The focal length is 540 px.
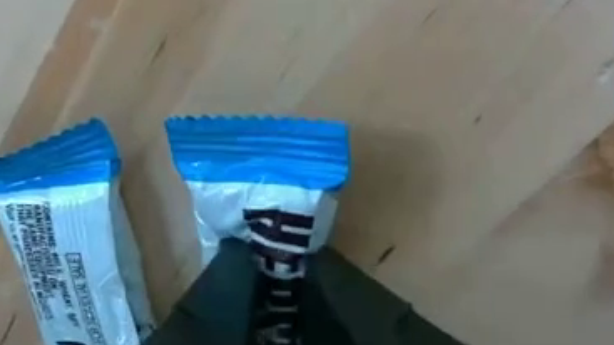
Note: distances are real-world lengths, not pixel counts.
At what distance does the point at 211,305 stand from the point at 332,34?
0.051 meters

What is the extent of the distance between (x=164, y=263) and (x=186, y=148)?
35 millimetres

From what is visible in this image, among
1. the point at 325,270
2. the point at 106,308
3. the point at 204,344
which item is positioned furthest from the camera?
the point at 106,308

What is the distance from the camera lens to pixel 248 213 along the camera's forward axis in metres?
0.097

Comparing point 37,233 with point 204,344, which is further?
point 37,233

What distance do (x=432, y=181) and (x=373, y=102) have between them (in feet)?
0.062

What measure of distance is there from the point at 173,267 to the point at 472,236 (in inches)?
2.47

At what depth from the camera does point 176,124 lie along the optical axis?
0.316 feet

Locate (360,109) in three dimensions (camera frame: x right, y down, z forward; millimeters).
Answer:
(9, -11, 102)

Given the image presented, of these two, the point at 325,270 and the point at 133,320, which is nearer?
the point at 325,270

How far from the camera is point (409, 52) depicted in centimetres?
9.7

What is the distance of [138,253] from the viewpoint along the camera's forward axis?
0.377 feet

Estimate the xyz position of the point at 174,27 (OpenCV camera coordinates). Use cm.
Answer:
(-2.5, -2.7, 9.8)

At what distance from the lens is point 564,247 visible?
0.358 feet

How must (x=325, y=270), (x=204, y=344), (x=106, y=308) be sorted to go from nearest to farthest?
(x=204, y=344) → (x=325, y=270) → (x=106, y=308)

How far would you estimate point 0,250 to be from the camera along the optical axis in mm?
122

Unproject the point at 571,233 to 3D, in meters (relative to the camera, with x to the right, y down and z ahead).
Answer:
(0.048, 0.011, 0.108)

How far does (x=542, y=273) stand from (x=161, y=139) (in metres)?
0.079

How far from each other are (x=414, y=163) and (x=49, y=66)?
0.074 metres

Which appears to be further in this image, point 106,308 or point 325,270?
point 106,308

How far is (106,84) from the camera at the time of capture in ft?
0.339

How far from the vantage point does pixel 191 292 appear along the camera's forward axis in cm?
7.9

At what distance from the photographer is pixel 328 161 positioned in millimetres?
94
